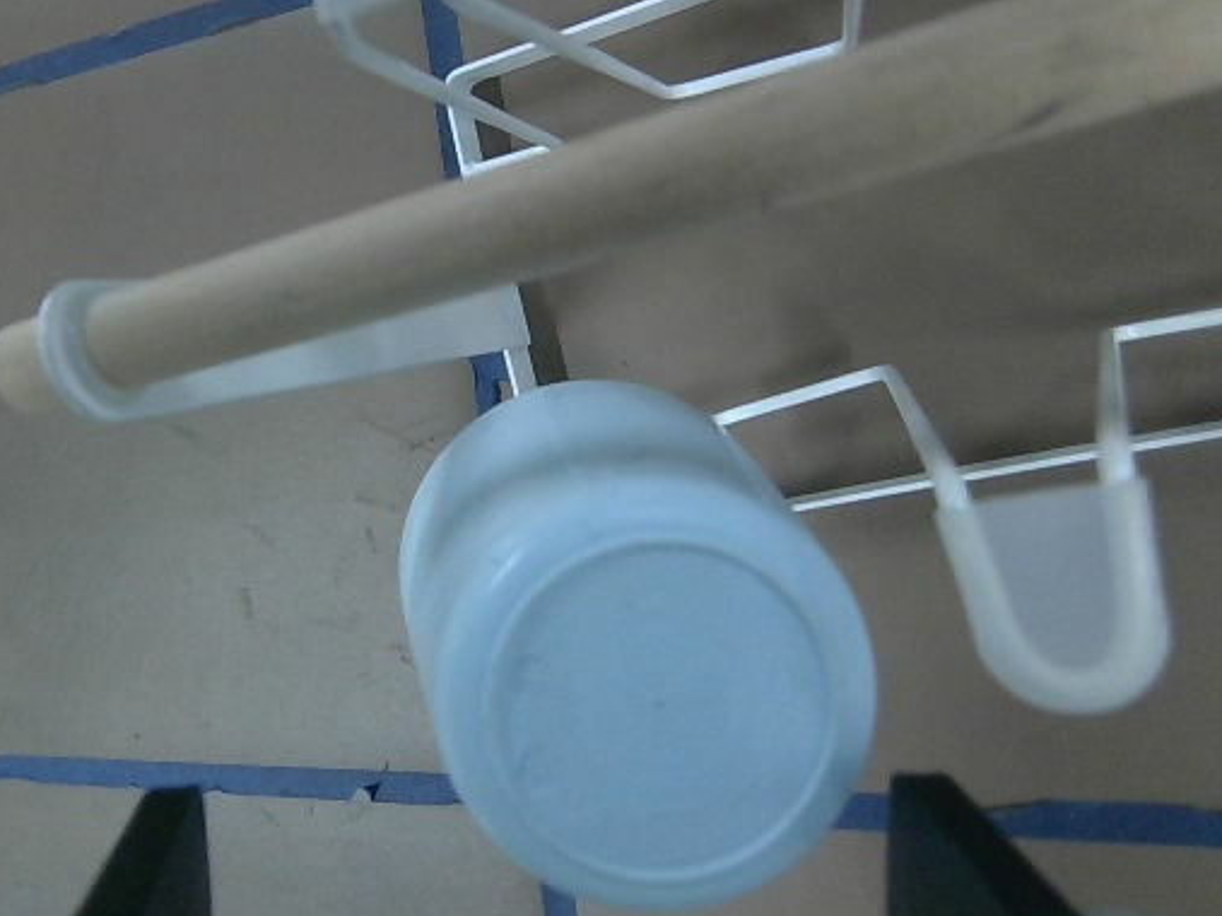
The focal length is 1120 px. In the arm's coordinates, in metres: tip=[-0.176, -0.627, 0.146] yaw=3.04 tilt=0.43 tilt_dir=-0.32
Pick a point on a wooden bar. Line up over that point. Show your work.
Wooden bar: pixel (647, 222)
Where the gripper would land: (540, 806)
Error right in the picture ≈ 0.026 m
Error up in the picture ≈ 0.077 m
Picture right, in the arm's axes = (cos(yaw), sin(yaw)) = (cos(3.04), sin(3.04)) = (-0.995, 0.101)
Picture up, in the arm's axes = (-sin(yaw), cos(yaw)) = (-0.101, -0.995)
Move = error right × picture right + error up × picture up = 0.026 × (-0.995, 0.101) + 0.077 × (-0.101, -0.995) = (-0.034, -0.074) m
New position = tip + move = (-0.176, -0.627) + (-0.034, -0.074) = (-0.210, -0.701) m
Length of the move = √((-0.034)² + (-0.074)²) = 0.081 m
Lined up to begin with (within 0.02 m)? 0.081 ≥ 0.02, so no
